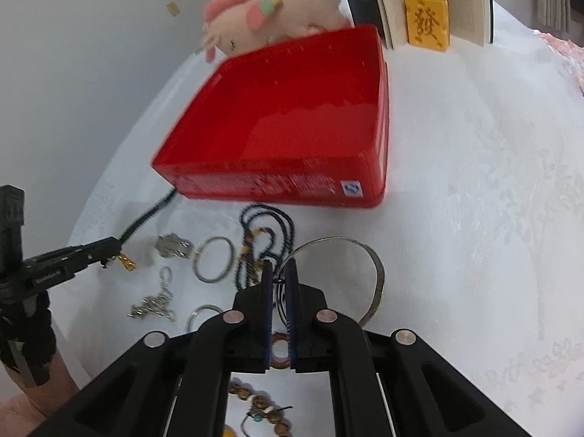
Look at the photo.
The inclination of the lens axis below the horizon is 54°.
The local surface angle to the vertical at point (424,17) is 6°.
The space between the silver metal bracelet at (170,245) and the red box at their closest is 2 inches.
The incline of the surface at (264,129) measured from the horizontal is 0°.
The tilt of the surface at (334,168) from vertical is 3°.
